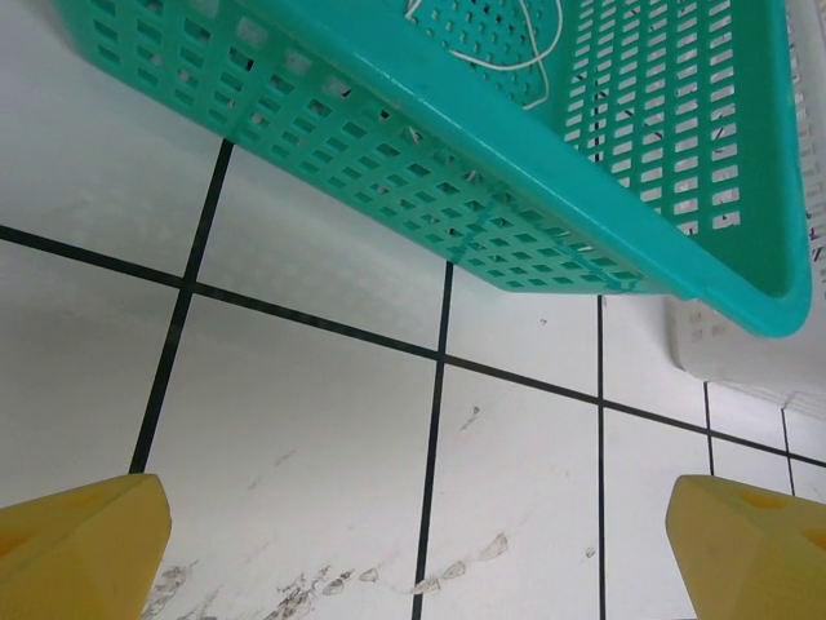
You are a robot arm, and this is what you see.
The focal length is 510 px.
Would the teal basket at [649, 180] get closer to the centre if the camera's view shifted right? Yes
If this photo were printed and then turned round through a half circle, which side would the white basket at [784, 371] be on, right or left? Left
